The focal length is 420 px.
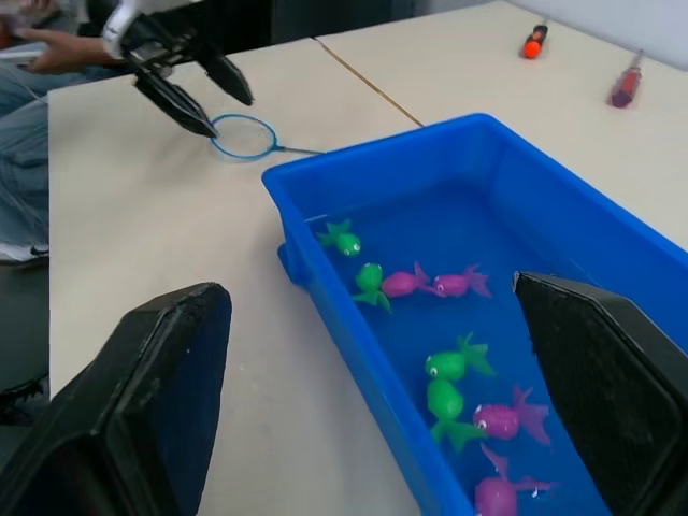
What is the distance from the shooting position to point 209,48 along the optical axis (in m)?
0.361

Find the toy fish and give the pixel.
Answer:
(445, 363)

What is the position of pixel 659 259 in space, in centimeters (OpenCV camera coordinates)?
(18.2, 0.3, 24.0)

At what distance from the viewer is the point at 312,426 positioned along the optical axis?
0.241 metres

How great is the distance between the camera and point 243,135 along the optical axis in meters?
0.452

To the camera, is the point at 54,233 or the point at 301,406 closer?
the point at 301,406

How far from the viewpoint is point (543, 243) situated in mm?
309

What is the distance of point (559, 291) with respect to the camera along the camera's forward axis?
80mm

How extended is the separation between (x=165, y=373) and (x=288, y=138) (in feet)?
1.365

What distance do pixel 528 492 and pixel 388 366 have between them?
0.095 meters

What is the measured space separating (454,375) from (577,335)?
17.3 cm

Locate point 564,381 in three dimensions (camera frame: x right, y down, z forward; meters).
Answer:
(0.042, 0.024, 0.079)

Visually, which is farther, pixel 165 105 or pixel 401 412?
pixel 165 105

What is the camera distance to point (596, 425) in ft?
0.229

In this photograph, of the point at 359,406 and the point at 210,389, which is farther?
the point at 359,406

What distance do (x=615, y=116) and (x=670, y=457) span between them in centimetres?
54.0

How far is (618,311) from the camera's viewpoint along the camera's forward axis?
6.9 cm

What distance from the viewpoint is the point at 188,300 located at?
7.9cm
